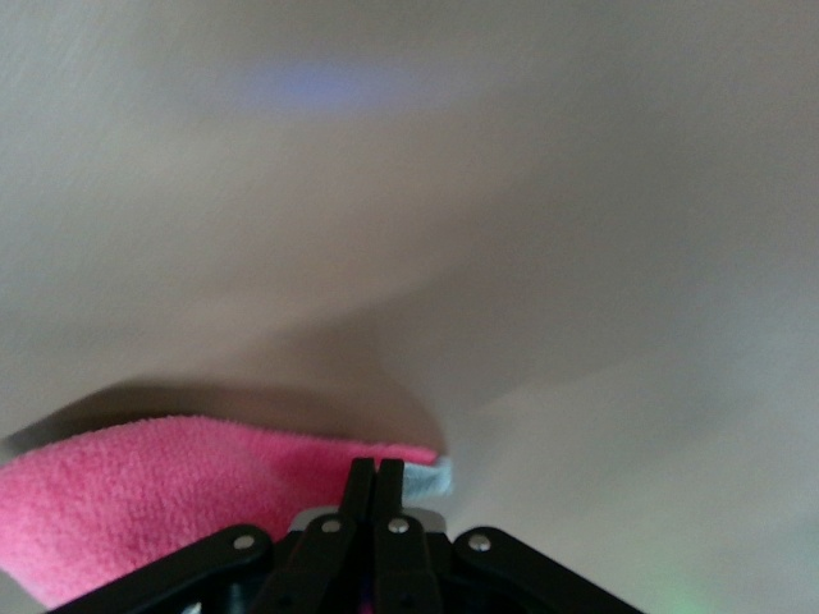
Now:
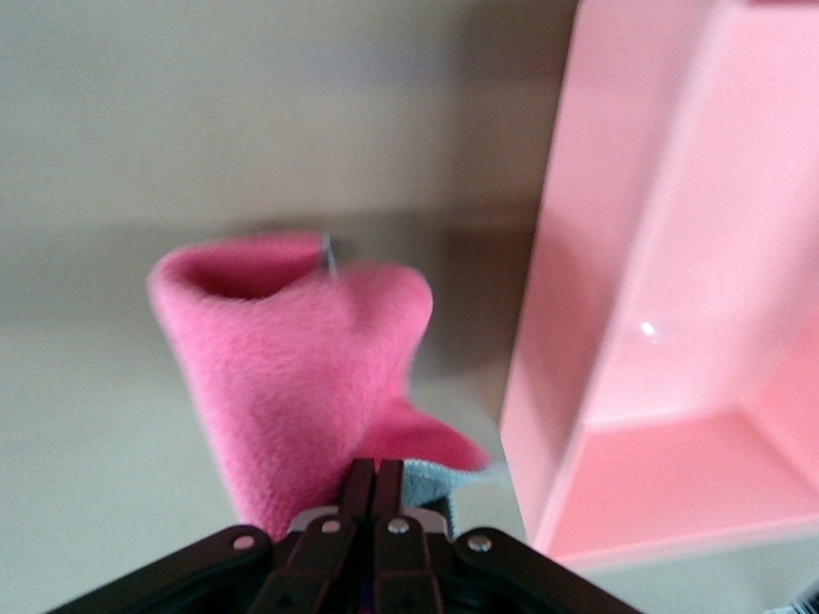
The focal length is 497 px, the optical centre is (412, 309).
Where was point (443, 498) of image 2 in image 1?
moved
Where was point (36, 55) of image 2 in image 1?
out of view
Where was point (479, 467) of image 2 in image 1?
moved
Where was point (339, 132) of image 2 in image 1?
out of view
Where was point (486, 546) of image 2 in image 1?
on the gripper
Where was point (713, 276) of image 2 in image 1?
out of view
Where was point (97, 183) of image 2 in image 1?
[515, 41]
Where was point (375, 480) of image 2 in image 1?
on the gripper
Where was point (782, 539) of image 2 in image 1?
out of view
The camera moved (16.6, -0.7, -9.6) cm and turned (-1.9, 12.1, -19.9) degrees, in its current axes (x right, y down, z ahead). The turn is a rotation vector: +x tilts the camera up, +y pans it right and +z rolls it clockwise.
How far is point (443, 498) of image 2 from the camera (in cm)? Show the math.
Match in image 1: it moved, so can't triangulate
Estimated depth ≈ 17.0 cm
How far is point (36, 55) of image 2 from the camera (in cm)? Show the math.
Match in image 1: out of view, so can't triangulate
Estimated depth ≈ 19.3 cm
